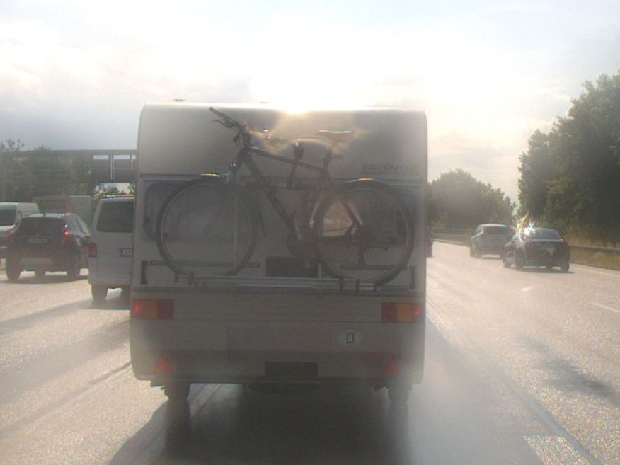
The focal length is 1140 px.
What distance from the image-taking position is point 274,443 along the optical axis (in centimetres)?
822

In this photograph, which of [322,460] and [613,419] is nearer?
[322,460]

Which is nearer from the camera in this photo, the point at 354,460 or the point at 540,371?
the point at 354,460

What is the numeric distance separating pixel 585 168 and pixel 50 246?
40.7 m

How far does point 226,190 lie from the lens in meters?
7.87

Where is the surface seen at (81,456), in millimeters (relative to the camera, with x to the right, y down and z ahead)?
(-1506, 1408, 7684)

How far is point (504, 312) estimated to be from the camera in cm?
2033

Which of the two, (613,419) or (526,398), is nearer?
(613,419)

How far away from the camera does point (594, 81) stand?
213 feet

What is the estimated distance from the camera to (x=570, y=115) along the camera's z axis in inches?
2547

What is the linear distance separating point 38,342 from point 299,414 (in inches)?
267

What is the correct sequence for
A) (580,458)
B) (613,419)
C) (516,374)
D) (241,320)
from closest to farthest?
(580,458), (241,320), (613,419), (516,374)

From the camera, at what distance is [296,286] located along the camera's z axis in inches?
303

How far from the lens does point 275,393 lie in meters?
8.43

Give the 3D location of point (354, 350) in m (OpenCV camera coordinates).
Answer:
(0.32, 0.80, 8.09)

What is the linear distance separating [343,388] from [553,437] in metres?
1.57

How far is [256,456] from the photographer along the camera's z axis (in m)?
7.97

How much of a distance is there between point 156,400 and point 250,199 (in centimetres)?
150

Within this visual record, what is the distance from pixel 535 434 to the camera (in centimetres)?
835

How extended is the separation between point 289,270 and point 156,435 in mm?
1473

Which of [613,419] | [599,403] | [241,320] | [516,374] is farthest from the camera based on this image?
[516,374]

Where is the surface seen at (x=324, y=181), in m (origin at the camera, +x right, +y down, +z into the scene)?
(0.10, -0.34, 7.89)

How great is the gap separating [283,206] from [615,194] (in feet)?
184
